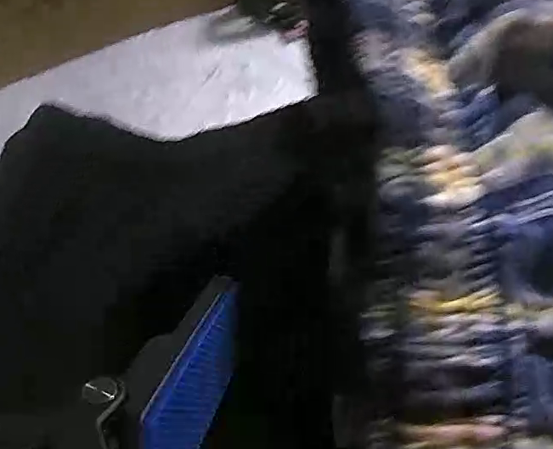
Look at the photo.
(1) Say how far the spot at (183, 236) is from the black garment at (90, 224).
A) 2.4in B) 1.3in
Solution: B
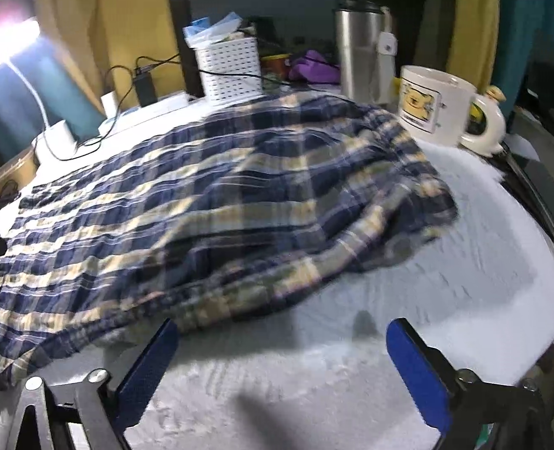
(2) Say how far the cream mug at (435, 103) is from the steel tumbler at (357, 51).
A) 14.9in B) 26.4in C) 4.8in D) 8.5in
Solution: C
